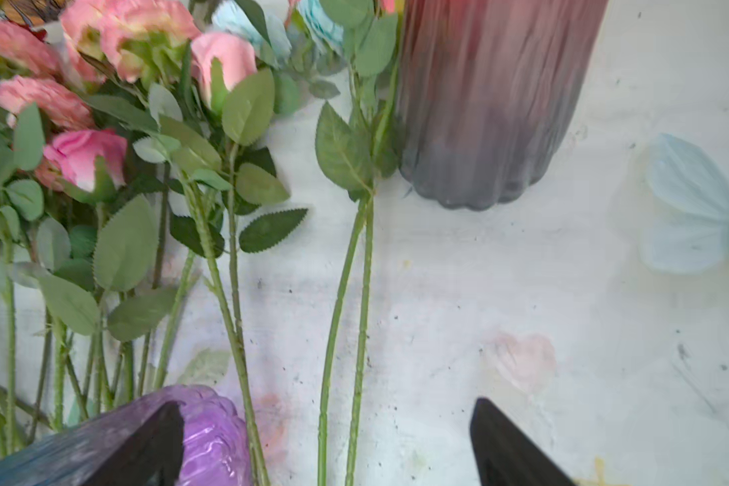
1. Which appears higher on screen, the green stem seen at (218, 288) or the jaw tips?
the green stem seen at (218, 288)
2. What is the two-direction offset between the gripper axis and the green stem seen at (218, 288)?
left 74 mm; down 53 mm
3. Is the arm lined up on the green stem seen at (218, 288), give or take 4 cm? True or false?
false
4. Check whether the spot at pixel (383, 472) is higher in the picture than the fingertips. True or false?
false
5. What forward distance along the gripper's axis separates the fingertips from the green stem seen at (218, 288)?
about 124 mm
